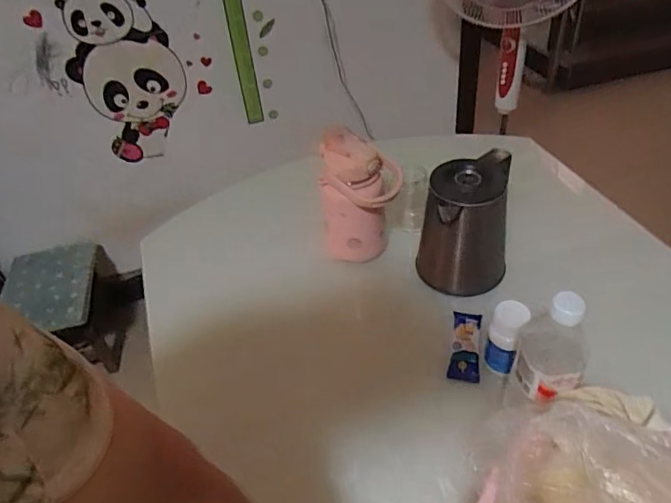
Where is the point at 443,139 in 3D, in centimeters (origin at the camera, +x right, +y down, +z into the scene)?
(26.2, -26.9, 123.6)

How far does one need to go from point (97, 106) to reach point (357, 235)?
3.402ft

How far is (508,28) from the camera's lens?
137.2cm

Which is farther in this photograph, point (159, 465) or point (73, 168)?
point (73, 168)

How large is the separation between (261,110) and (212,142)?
0.20 m

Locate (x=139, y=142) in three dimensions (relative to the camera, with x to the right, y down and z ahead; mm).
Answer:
(-585, -327, 1607)

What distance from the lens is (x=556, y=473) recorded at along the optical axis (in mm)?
464

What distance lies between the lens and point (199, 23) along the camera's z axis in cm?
146.3

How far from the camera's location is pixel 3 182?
1.60 metres

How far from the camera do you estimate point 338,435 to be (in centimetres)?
92.8

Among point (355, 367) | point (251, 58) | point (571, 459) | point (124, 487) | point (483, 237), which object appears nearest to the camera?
point (124, 487)

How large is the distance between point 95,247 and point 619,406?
1679 millimetres

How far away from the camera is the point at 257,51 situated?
160.5cm

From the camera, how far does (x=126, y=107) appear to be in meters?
1.53

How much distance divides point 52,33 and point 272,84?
610mm

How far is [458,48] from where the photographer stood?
153.8 cm

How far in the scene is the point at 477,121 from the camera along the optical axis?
1.69m

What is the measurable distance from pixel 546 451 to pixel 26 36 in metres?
1.48

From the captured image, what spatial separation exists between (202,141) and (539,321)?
1.34m

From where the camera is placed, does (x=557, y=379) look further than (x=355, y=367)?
No

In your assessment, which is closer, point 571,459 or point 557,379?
point 571,459

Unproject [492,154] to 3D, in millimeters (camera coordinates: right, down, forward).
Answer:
(252, -155, 817)

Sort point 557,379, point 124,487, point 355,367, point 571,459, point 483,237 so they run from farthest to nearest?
point 355,367, point 483,237, point 557,379, point 571,459, point 124,487
